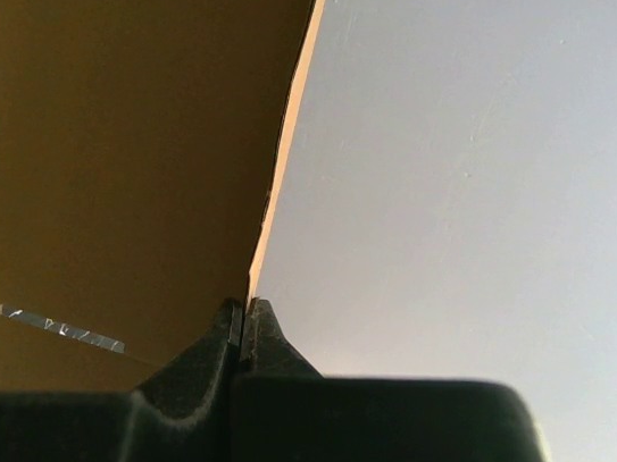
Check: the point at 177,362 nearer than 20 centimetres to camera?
Yes.
